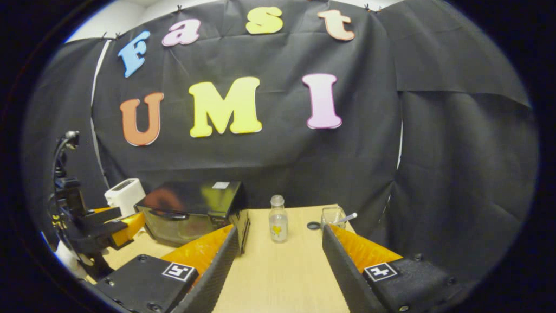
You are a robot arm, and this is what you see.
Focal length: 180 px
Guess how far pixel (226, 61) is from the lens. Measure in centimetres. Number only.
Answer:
72.1
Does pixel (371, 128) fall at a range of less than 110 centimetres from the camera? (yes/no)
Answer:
Yes
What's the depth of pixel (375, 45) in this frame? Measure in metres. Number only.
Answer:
0.671
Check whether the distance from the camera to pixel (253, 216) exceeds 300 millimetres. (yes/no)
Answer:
Yes
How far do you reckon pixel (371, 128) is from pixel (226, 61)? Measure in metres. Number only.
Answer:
0.819
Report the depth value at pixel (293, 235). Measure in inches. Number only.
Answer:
22.2
